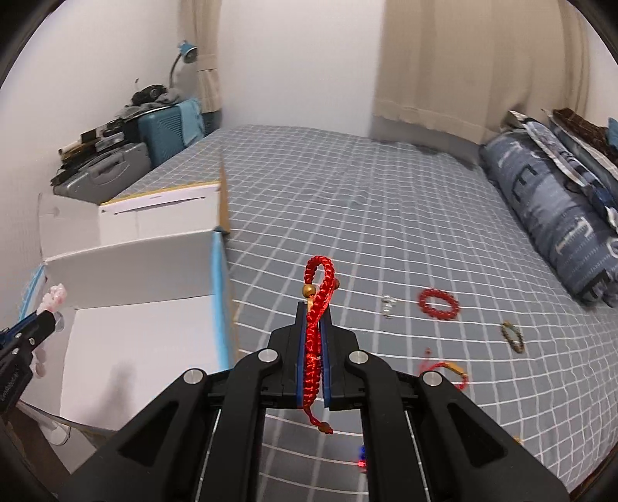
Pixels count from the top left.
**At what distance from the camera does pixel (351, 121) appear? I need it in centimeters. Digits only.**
103.0

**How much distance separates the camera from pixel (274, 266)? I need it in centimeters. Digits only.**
41.0

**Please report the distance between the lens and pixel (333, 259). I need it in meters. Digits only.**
0.442

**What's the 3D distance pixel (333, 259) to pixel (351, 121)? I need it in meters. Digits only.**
0.884

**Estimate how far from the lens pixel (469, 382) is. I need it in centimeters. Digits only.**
24.3

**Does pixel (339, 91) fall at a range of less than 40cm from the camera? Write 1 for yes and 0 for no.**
0

